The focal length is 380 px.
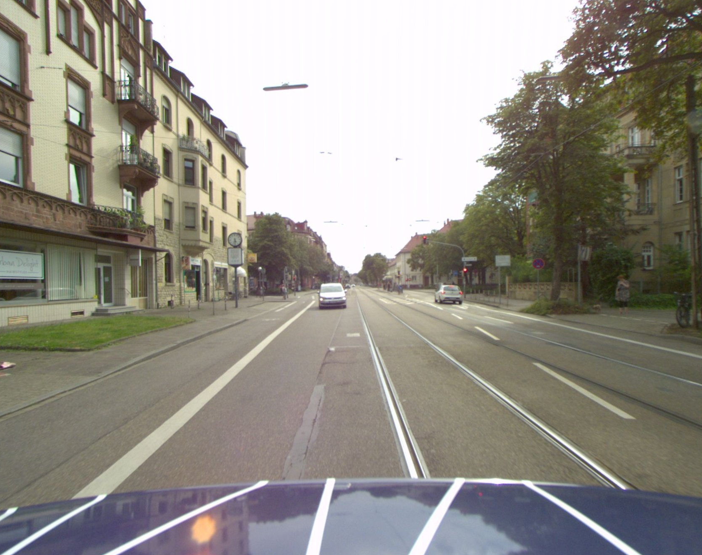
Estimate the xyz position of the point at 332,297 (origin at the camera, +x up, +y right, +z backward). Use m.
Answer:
(-1.33, -1.29, -24.53)

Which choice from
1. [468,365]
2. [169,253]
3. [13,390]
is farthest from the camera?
[169,253]

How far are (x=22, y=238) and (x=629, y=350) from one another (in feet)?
64.4

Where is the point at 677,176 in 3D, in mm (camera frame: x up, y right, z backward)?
(6095, 19887, -24663)

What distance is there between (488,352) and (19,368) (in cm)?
1034

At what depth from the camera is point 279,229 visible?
60.9 m

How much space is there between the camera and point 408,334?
13.3 m

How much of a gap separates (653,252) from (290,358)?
2733cm

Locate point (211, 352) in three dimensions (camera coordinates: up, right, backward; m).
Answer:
(-1.96, -3.69, -9.71)

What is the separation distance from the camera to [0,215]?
12571mm

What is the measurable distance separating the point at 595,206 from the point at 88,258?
24.1m

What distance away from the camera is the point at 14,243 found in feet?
43.0

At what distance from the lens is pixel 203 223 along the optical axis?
28.1m

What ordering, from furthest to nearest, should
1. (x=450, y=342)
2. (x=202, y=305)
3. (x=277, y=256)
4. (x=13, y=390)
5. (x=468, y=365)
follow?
1. (x=277, y=256)
2. (x=202, y=305)
3. (x=450, y=342)
4. (x=468, y=365)
5. (x=13, y=390)

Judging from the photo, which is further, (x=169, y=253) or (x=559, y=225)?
(x=169, y=253)

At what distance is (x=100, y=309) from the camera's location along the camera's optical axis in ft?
59.0

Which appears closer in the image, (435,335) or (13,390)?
(13,390)

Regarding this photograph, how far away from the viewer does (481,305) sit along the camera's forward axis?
30670 mm

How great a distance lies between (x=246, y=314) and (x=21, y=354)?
13781 mm

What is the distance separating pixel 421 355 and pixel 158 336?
829 cm

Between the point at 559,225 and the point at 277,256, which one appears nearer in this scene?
the point at 559,225

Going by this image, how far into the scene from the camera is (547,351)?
964cm

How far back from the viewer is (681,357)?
9.22m
